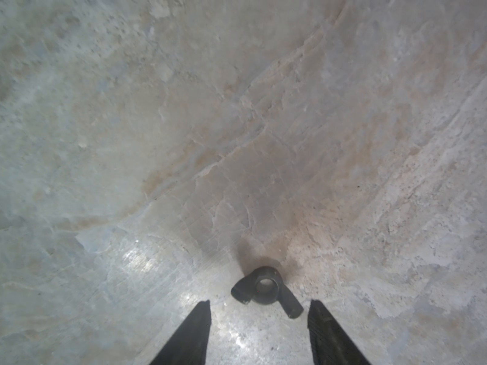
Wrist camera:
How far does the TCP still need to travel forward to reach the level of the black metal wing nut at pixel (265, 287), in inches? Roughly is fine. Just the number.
1
